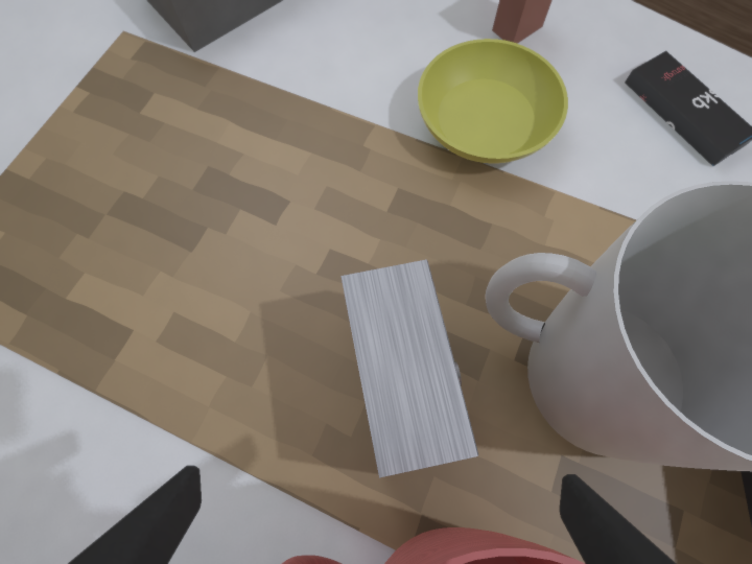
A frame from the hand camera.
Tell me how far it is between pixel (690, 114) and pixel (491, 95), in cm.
11.7 centimeters

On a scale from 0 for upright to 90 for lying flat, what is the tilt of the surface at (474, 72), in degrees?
46°

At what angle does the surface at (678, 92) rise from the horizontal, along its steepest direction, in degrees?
0°

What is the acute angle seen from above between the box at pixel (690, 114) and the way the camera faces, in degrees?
31°

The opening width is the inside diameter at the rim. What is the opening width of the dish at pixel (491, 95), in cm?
8.2 centimeters

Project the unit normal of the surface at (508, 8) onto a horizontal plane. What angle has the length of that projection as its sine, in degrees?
90°

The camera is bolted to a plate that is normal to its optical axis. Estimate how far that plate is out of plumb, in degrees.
69°

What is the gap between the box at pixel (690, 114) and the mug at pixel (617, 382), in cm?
11.2 centimeters

